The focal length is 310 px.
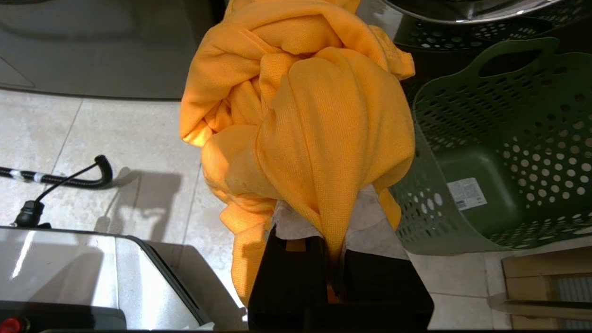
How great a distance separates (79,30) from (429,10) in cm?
60.4

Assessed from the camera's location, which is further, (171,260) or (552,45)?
(171,260)

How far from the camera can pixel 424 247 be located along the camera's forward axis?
565 millimetres

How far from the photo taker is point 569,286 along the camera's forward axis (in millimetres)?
514

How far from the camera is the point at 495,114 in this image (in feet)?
2.074

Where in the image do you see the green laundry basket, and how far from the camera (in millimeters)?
(512, 152), 705 millimeters

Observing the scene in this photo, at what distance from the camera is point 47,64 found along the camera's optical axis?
0.659m

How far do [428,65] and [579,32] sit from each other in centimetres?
21.5

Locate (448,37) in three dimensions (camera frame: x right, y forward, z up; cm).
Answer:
(23.4, 47.2, 19.8)

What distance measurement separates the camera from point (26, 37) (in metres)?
0.588

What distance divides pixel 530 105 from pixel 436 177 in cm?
36.5

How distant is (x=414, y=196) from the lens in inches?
19.90

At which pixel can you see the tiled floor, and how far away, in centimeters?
[134, 138], 74.3 centimeters

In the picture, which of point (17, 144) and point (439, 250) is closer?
point (439, 250)

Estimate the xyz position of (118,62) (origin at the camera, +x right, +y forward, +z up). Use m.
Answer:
(-0.373, 0.647, 0.219)

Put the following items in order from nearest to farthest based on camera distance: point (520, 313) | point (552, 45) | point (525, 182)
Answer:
point (552, 45), point (520, 313), point (525, 182)

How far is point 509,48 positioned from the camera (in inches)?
18.05

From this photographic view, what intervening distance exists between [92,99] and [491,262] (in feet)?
3.344

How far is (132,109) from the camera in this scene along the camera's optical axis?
77.4 cm

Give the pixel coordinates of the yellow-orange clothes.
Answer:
(299,109)
